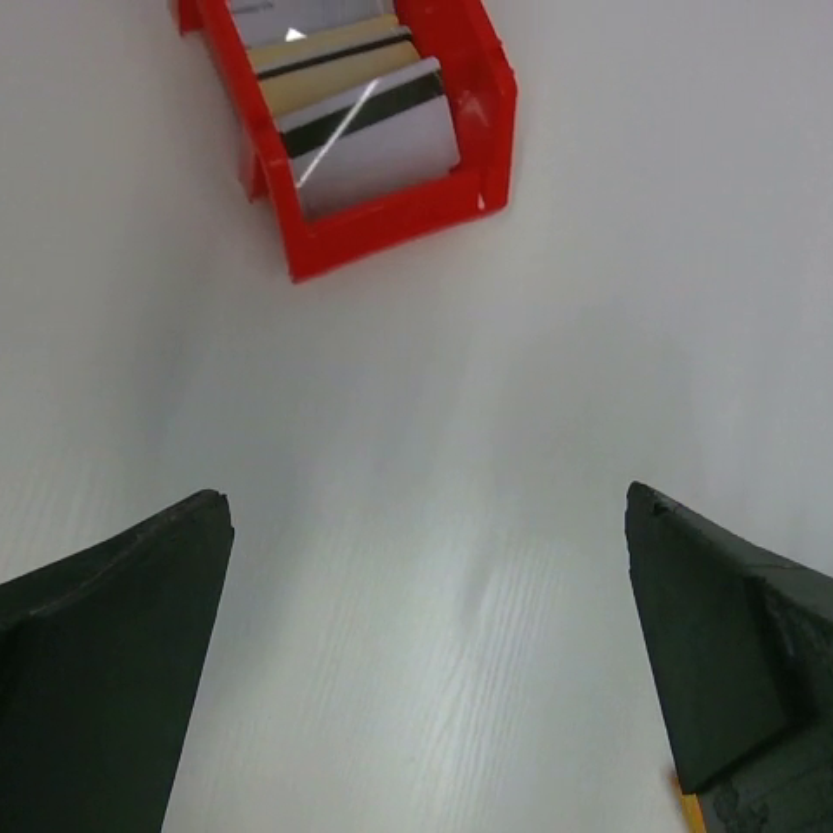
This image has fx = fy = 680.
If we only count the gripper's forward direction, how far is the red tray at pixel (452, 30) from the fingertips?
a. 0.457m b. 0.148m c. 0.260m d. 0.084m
c.
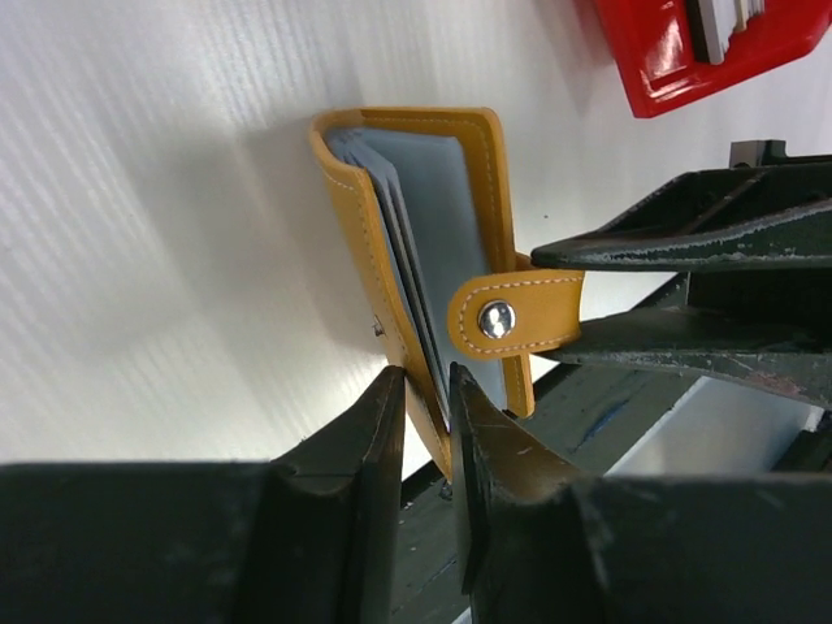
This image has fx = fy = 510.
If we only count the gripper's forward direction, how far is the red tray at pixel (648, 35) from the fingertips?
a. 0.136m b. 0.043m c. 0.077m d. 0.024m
a.
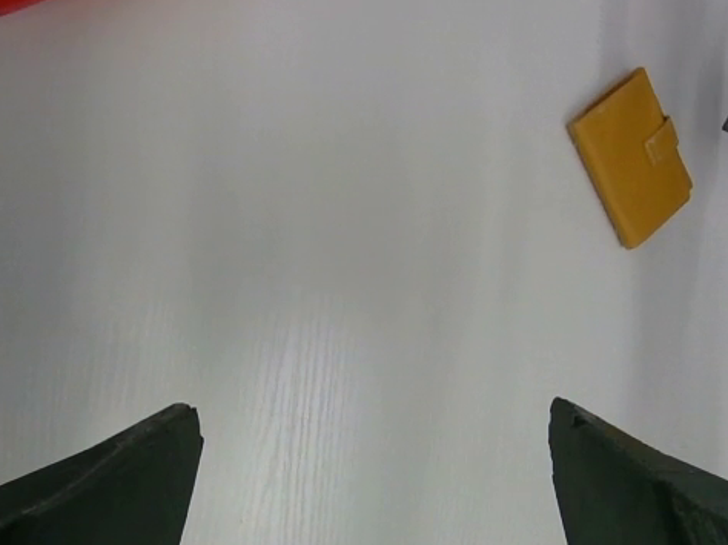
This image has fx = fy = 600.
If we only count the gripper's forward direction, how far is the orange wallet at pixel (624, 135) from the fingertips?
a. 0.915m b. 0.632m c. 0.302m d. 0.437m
c.
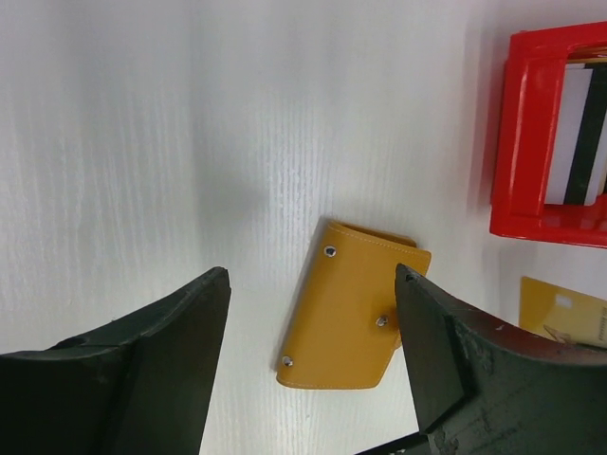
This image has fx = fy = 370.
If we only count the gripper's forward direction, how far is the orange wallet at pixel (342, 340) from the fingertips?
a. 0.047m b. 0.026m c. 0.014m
c.
